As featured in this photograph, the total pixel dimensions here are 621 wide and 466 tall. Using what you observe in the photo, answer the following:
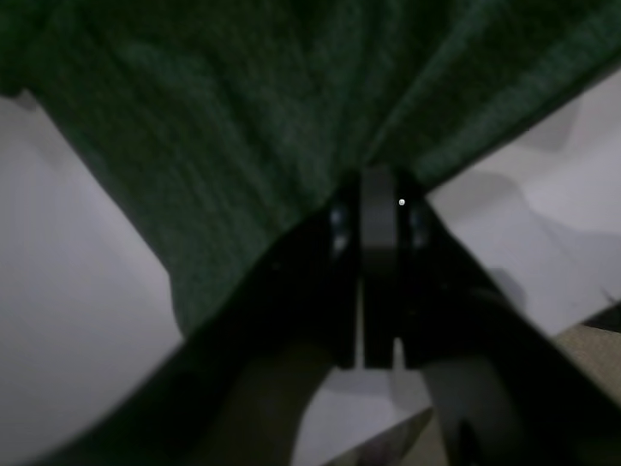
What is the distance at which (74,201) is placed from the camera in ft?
0.491

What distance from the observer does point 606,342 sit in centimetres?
75.6

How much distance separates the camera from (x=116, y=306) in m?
0.152

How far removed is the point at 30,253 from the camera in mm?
158

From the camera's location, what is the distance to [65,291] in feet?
0.513

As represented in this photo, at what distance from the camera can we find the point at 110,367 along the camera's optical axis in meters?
0.156

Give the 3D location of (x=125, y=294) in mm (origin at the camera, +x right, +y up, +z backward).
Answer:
(-55, -18, -150)

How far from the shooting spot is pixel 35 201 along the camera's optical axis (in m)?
0.154

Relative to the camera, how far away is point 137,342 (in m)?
0.152

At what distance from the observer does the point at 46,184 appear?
15.1 cm

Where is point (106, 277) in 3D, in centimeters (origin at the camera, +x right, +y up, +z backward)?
(-6.1, -1.3, -15.1)

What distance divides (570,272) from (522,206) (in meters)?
0.021

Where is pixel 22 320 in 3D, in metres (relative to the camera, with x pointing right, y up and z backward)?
(-0.091, -0.028, -0.164)
